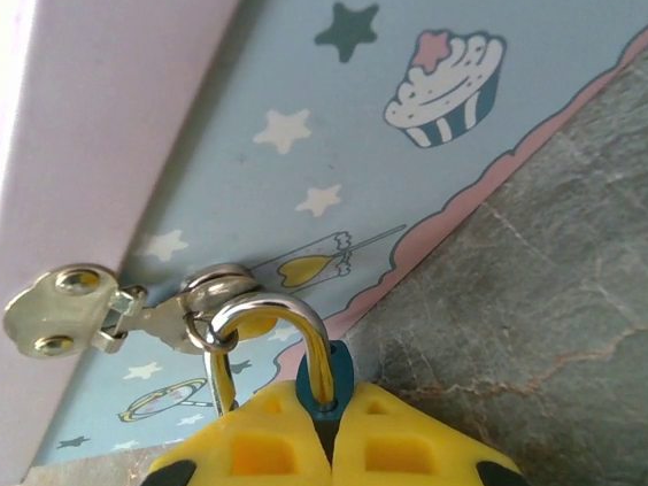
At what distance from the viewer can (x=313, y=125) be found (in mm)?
61

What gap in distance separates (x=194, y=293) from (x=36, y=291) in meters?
0.022

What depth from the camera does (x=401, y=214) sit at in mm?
82

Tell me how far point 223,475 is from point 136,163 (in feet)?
0.141

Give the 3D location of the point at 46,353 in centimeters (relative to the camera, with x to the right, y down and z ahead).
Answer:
(-4.4, 1.8, 7.2)

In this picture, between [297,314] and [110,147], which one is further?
[297,314]

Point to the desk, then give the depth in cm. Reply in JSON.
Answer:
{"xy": [561, 315], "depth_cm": 7.2}

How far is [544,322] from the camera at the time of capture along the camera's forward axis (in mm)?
74

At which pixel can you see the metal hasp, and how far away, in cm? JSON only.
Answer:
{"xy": [61, 310], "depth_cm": 6.9}

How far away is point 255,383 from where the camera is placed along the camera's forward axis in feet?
0.400

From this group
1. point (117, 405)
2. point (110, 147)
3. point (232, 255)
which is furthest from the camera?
point (117, 405)

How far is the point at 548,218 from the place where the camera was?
0.246ft

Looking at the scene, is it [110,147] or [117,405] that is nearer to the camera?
[110,147]

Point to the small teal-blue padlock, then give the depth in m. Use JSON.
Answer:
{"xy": [338, 377], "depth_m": 0.088}

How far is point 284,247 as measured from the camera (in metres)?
0.079

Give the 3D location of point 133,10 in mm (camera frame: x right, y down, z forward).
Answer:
(-19, -23, 44)

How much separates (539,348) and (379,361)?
0.125 ft

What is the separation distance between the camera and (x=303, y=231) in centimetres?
7.7

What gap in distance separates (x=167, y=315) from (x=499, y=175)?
6.4 centimetres

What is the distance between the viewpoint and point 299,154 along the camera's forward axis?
0.211ft
